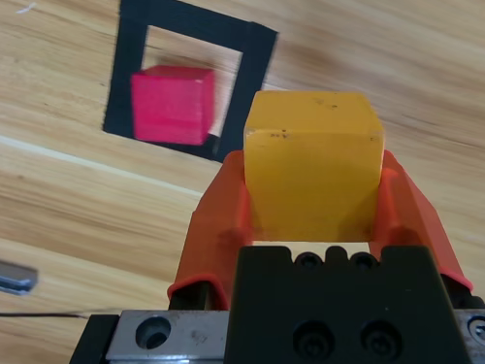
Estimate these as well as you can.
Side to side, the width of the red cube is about 2 in.
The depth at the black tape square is 10 in.
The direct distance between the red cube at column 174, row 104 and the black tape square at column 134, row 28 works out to 3 in.
